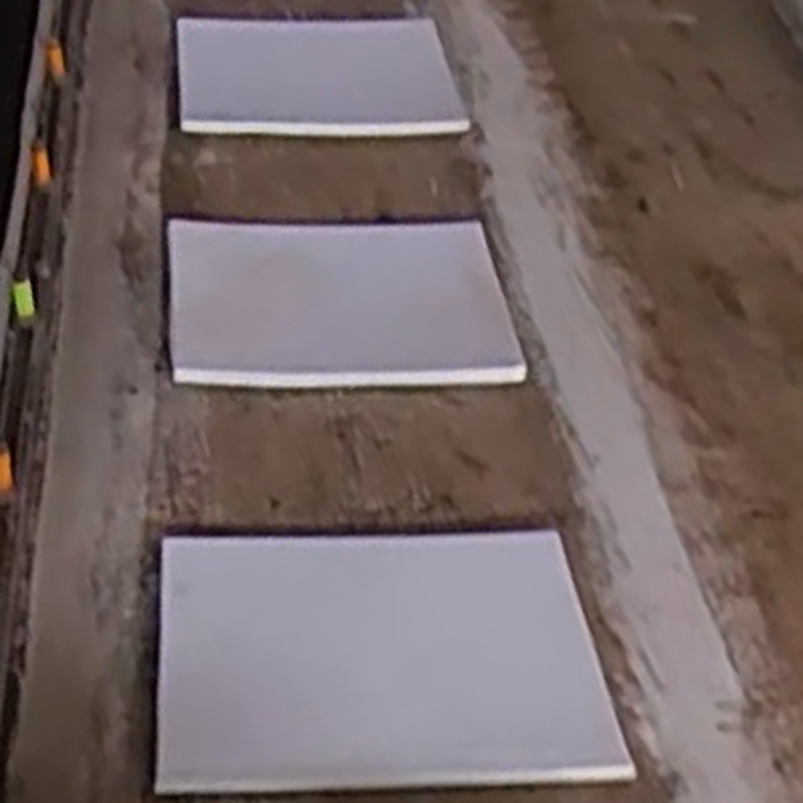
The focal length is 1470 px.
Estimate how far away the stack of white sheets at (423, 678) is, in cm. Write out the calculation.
Endpoints: (156, 669), (599, 660)
Actual size ≈ 28.1 cm
Size in the image = sqrt((599 - 156)^2 + (669 - 660)^2) = 443 px
Distance from the camera = focal length * actual size / size in the image = 1470 * 28.1 / 443 = 93.2 cm
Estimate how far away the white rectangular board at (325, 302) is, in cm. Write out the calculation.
Endpoints: (168, 302), (508, 304)
Actual size ≈ 28.3 cm
Size in the image = sqrt((508 - 168)^2 + (304 - 302)^2) = 340 px
Distance from the camera = focal length * actual size / size in the image = 1470 * 28.3 / 340 = 122.4 cm
